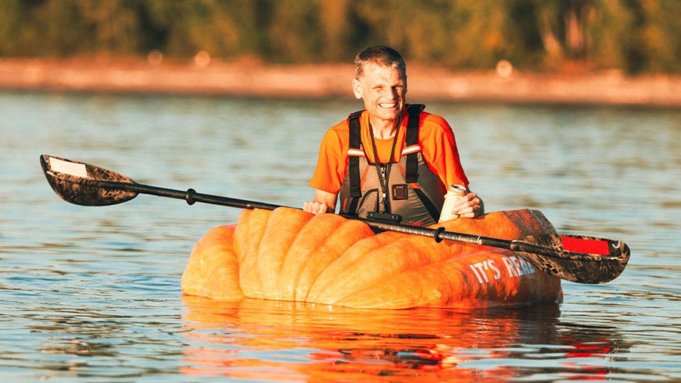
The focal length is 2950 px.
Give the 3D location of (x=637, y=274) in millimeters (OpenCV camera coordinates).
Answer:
(2480, 696, 24656)

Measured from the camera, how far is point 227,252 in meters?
20.9

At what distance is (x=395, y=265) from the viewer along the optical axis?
19.6 metres

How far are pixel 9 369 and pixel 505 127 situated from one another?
60.9 metres

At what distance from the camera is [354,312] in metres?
19.3

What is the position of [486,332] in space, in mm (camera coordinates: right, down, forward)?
(906, 876, 18312)

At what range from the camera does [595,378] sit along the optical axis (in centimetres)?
1562

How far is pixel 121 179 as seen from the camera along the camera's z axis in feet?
73.9

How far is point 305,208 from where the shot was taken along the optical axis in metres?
21.0

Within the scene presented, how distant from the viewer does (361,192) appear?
69.0ft

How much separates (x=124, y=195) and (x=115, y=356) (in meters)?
6.23

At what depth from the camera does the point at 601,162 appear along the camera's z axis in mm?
52906

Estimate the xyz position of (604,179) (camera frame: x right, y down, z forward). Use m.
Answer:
(4.06, -0.18, 45.34)

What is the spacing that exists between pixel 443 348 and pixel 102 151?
118ft

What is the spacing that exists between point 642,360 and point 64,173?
21.9ft

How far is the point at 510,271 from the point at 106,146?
1411 inches

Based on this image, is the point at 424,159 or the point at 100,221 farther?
the point at 100,221

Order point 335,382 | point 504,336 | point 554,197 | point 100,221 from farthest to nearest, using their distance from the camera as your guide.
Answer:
point 554,197, point 100,221, point 504,336, point 335,382

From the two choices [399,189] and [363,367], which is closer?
[363,367]

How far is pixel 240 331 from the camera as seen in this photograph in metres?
17.9

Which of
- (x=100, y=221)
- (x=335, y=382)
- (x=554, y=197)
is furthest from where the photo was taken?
(x=554, y=197)

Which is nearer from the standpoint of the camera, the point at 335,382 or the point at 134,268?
the point at 335,382

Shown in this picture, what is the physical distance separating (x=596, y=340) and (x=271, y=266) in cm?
275
